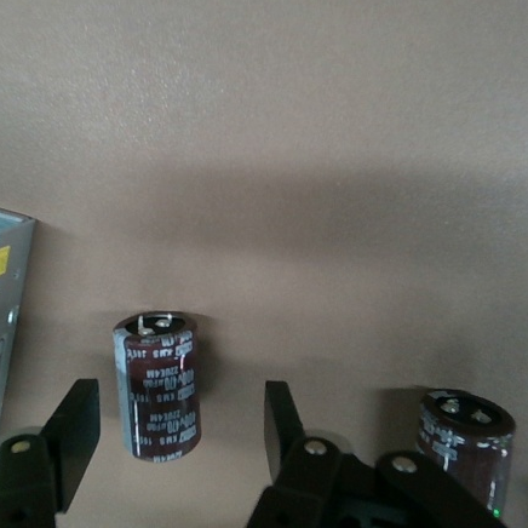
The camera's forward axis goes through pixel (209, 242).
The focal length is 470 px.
> Output the position of the dark electrolytic capacitor relative to the camera: x, y, z in mm, axes x right, y up, z backward.
[-17, -48, -156]
